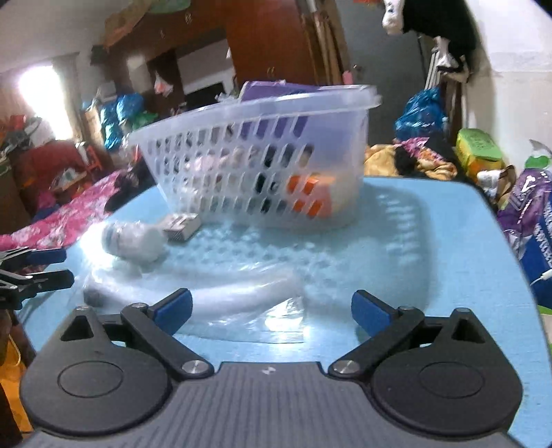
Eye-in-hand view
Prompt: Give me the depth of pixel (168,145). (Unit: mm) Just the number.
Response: 258

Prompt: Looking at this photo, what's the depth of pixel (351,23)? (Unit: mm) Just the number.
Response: 1782

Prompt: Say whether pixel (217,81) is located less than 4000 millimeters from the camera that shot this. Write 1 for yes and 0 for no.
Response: 1

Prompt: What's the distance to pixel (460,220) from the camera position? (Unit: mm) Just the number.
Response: 207

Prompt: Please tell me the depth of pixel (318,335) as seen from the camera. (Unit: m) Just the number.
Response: 0.152

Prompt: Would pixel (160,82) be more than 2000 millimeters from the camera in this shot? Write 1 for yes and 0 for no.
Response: 1

